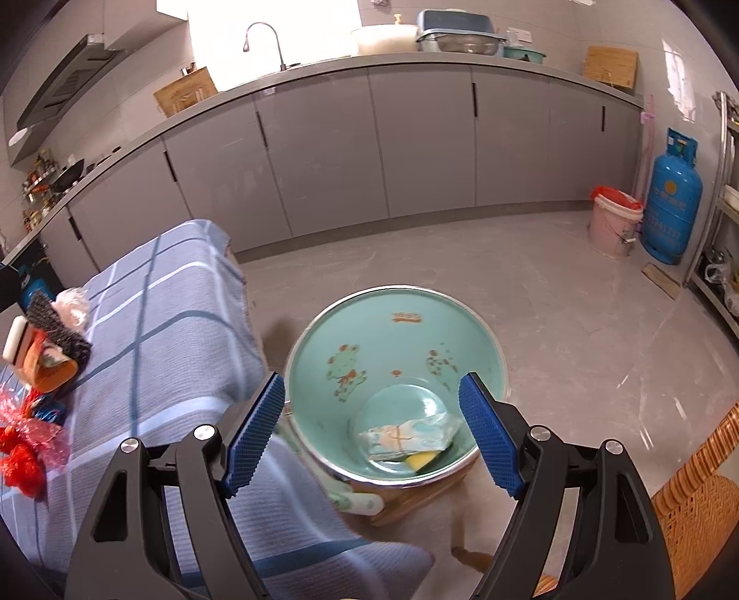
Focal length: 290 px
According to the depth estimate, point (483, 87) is 0.808 meters from the camera.
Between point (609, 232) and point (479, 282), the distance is 0.678 meters.
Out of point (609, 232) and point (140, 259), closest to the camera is point (140, 259).
